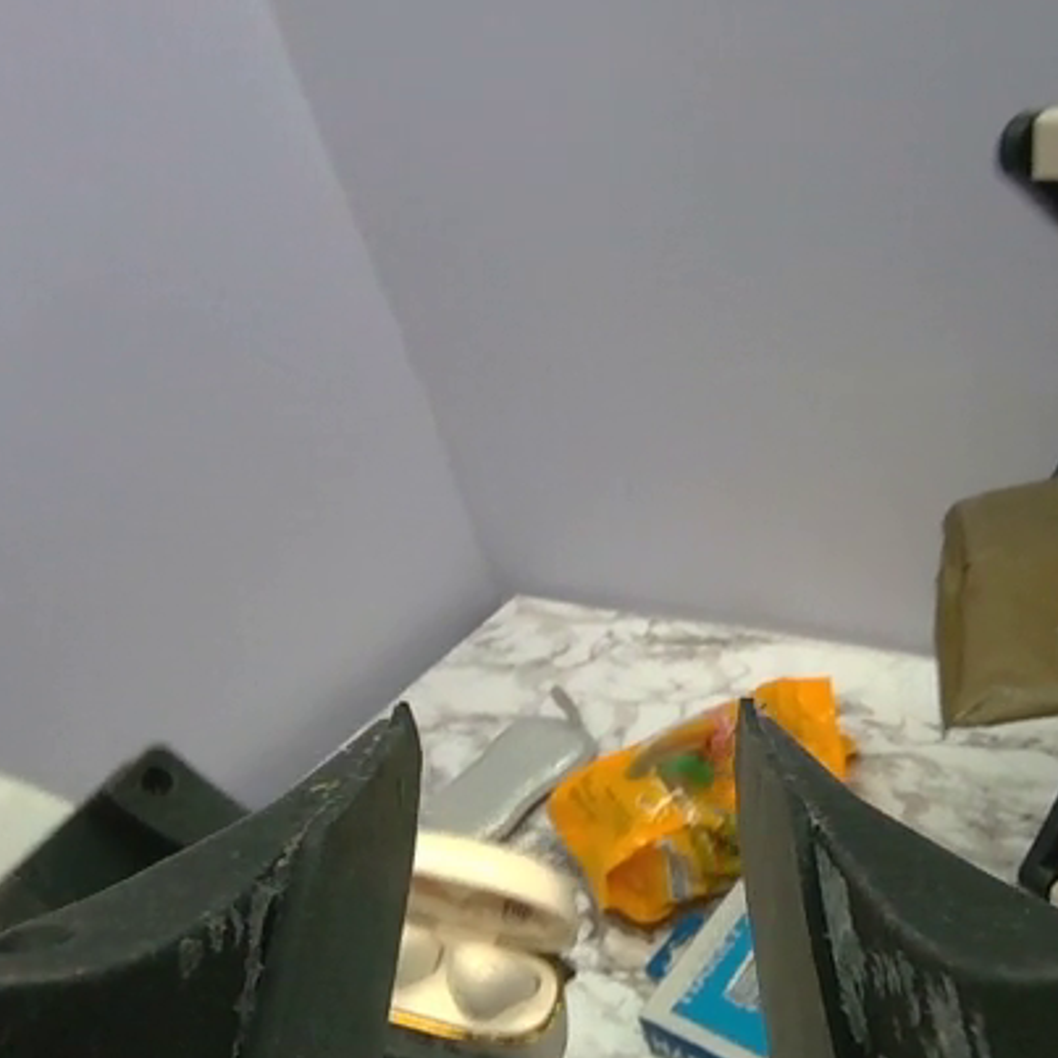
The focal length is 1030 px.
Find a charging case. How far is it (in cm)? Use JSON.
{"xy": [484, 972], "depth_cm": 21.5}
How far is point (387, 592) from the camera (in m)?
1.012
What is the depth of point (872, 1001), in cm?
6.9
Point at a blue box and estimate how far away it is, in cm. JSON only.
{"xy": [699, 1017], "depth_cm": 56.5}
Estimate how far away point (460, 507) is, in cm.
107.9
